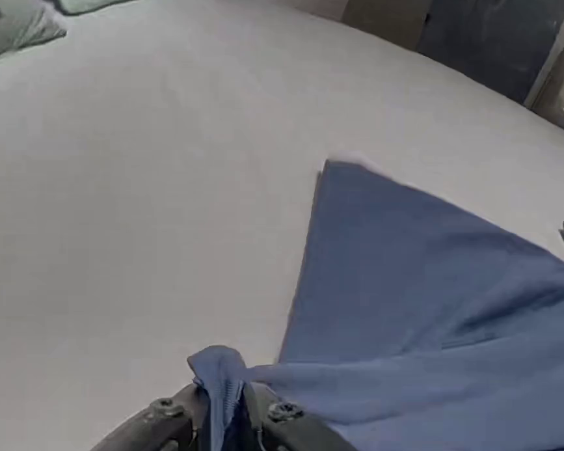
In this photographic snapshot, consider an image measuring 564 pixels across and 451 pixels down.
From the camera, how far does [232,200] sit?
25.9 centimetres

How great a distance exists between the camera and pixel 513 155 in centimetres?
58.2

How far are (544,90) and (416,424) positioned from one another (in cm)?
328.2

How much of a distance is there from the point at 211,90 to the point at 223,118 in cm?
6.8

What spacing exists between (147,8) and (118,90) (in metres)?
0.45

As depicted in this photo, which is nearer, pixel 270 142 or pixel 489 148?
pixel 270 142

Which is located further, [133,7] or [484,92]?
[484,92]

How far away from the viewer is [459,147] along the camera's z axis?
498mm

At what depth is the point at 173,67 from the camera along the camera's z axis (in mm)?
421

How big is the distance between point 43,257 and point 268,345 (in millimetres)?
134

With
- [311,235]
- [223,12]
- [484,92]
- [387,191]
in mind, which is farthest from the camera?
[484,92]

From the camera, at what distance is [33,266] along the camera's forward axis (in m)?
0.17

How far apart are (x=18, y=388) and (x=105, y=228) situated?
109 mm

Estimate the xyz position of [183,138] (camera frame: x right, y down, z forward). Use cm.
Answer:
(-8.3, -7.5, 30.3)

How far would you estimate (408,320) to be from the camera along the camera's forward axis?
21.2 centimetres

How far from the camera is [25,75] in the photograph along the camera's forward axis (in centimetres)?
32.4

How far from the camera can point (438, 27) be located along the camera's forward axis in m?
2.31

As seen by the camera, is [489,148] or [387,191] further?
[489,148]

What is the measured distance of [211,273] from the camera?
0.677 ft

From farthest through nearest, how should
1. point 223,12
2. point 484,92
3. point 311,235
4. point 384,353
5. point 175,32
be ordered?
point 484,92, point 223,12, point 175,32, point 311,235, point 384,353

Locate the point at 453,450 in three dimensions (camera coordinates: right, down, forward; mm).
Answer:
(88, 109, 150)

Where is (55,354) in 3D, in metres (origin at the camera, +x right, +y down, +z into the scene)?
(-0.103, 0.060, 0.142)

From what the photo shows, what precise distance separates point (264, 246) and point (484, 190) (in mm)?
321
